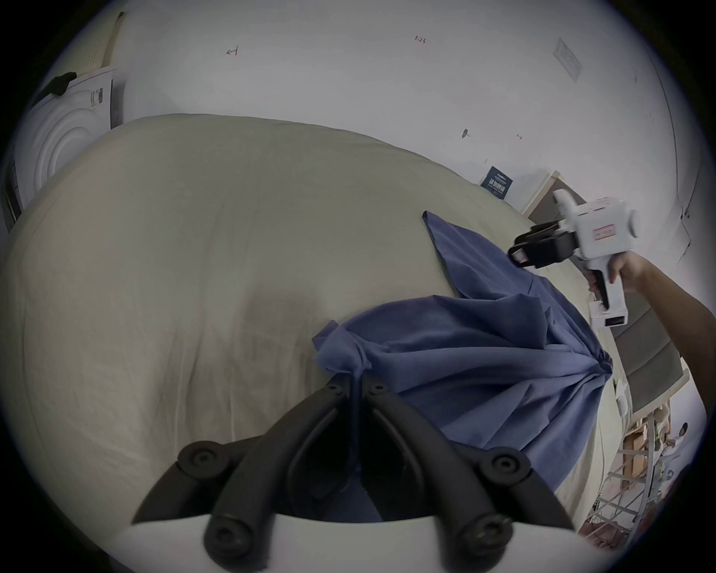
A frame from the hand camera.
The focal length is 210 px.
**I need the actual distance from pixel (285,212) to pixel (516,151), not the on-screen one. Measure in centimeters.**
about 113.6 cm

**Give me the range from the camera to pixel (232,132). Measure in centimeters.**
about 33.2 cm

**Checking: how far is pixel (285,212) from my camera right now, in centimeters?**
about 19.8 cm

